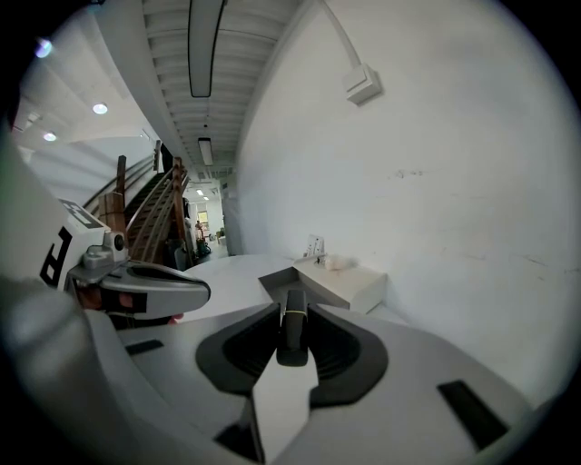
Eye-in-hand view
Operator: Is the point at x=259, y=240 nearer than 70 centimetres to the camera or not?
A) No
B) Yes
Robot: A
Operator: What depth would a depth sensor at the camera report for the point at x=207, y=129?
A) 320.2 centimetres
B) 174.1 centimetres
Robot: B
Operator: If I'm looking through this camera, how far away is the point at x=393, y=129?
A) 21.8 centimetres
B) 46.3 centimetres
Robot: A
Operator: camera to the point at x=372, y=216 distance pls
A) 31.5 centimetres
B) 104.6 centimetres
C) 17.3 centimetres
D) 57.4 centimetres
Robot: A
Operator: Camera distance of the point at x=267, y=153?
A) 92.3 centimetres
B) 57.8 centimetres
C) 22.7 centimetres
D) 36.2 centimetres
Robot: A
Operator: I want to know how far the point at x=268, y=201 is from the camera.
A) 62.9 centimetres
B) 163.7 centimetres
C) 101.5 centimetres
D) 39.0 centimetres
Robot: C
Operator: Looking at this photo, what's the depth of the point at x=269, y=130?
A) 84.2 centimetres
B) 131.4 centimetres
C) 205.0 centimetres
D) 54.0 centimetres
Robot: A
